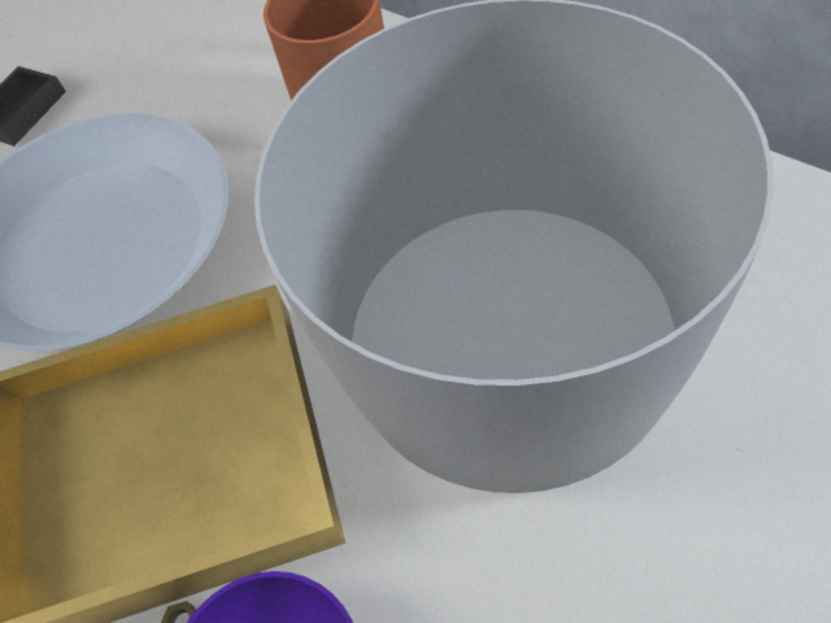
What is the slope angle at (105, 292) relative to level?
0°
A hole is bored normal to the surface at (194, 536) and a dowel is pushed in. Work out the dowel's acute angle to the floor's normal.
0°
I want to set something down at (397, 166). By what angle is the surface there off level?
84°
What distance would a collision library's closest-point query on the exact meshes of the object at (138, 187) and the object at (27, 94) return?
4.8 centimeters
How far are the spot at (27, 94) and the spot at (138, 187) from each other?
18.6 centimeters
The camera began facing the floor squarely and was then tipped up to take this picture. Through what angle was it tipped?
33°
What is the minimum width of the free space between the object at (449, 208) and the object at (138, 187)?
10.6 centimeters
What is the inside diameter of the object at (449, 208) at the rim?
24.6 centimeters
